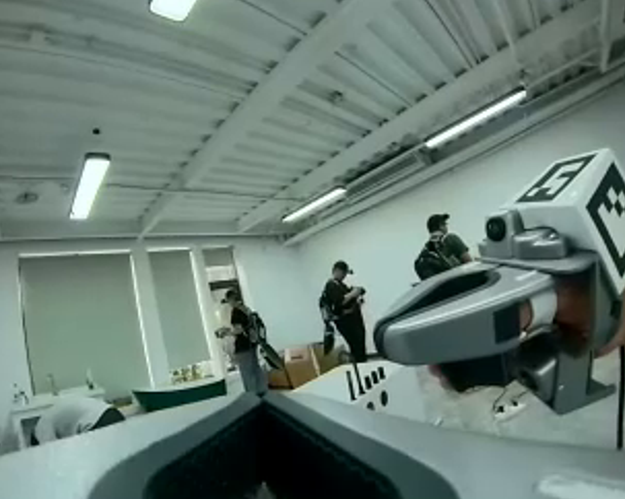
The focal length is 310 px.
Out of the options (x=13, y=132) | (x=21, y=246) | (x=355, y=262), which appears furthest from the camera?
(x=355, y=262)

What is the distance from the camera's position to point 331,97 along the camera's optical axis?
105.00 inches

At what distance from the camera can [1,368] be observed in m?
2.33

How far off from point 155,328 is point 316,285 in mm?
2982

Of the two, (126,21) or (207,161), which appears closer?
(126,21)

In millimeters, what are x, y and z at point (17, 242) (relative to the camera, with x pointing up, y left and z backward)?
(81, 3675, -2849)

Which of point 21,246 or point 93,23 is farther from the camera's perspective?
point 21,246

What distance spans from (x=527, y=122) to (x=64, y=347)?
6.29m

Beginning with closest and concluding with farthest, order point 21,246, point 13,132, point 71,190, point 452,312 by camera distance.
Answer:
point 452,312 → point 13,132 → point 71,190 → point 21,246

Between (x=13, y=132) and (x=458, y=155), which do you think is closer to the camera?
(x=13, y=132)

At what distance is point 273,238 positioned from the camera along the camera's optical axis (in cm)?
519.2

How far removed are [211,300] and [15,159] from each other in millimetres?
3112

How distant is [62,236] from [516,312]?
4.33 metres

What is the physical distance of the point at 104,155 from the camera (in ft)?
6.14

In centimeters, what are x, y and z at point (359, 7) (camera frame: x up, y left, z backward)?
(141.4, -33.1, -157.8)

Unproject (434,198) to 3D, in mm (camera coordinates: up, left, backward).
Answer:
(731, -1798, -4538)

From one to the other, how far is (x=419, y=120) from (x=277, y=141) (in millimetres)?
1587

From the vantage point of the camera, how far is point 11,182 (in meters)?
2.00

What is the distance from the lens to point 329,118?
3.00 m

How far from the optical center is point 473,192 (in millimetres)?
4202

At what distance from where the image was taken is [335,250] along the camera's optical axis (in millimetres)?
5528

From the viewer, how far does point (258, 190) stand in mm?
4249

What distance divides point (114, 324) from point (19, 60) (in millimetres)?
3375
